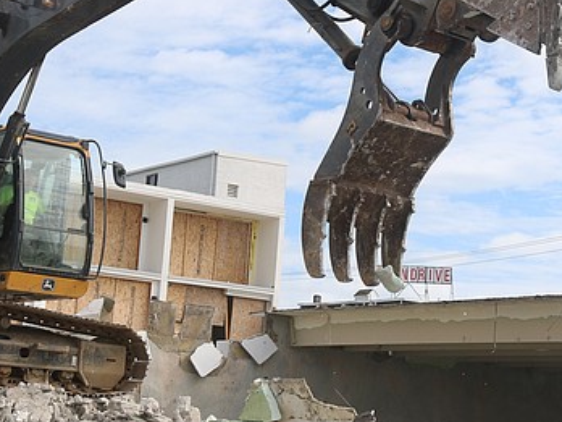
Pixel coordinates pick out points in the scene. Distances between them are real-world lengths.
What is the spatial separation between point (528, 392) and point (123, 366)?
37.7 feet

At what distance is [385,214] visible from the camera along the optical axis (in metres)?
6.22

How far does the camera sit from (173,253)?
26858 mm

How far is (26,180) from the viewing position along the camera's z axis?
39.3ft

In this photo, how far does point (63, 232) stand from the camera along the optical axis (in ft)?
40.0

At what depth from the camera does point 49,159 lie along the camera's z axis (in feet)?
40.3

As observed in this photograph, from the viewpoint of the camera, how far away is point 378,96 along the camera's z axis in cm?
595

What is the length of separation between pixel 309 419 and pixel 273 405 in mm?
516

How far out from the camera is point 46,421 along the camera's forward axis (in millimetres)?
10768

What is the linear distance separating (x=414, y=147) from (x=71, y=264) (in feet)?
22.6

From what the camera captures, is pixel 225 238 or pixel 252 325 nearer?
pixel 252 325

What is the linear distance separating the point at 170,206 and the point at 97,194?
1.60 meters

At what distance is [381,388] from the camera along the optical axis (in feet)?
71.3

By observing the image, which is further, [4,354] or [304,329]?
[304,329]

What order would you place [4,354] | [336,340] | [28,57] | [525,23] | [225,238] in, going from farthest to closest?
[225,238] > [336,340] > [4,354] > [28,57] > [525,23]

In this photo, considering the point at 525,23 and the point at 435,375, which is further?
the point at 435,375

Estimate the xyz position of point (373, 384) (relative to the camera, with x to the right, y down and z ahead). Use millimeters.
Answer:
(1695, 3155, 21655)

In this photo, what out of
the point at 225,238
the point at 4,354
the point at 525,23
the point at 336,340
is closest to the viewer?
the point at 525,23

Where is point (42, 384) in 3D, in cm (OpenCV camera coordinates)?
(-261, 190, 1315)

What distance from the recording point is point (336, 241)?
6148 millimetres

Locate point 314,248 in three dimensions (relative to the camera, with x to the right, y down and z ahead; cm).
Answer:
(17, 19, 607)

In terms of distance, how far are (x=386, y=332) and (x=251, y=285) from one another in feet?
30.4

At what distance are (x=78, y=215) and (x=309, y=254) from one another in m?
6.71
